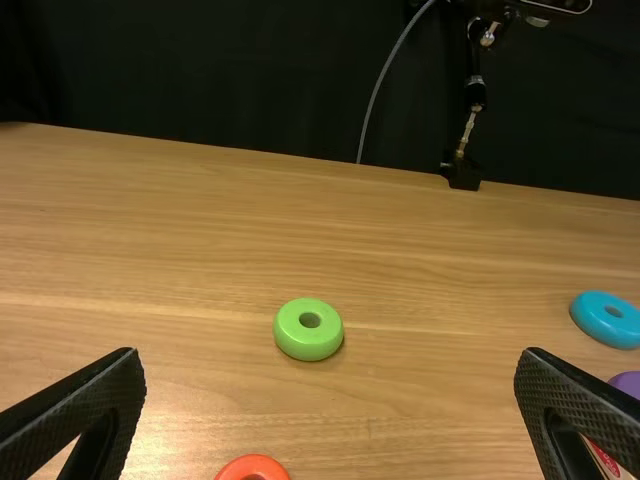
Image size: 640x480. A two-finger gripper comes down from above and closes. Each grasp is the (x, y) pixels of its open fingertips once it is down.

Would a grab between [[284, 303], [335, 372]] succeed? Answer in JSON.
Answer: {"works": true}

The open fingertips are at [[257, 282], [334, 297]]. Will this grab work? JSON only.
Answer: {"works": false, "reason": "misses"}

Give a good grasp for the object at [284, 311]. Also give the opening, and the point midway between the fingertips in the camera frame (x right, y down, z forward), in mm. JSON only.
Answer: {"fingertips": [[259, 326], [354, 344]], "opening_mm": 74, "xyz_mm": [-12, 74, 296]}

